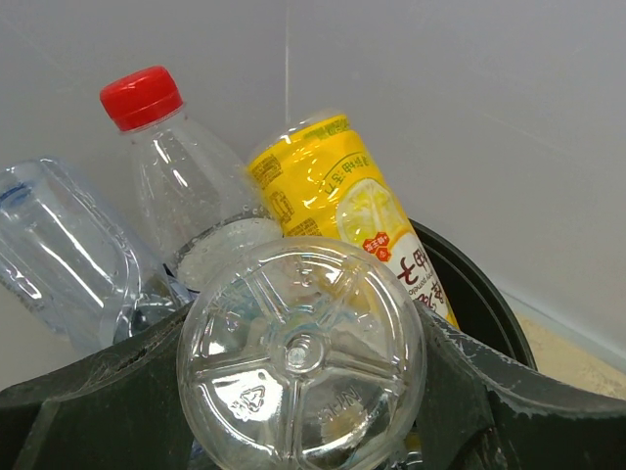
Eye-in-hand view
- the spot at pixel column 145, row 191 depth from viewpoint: 21.2 cm.
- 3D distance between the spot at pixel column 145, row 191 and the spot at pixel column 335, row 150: 10.0 cm.
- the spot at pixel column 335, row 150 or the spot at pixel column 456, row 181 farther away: The spot at pixel column 456, row 181.
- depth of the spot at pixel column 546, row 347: 51.6 cm.
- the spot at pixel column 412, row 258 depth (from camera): 23.0 cm.
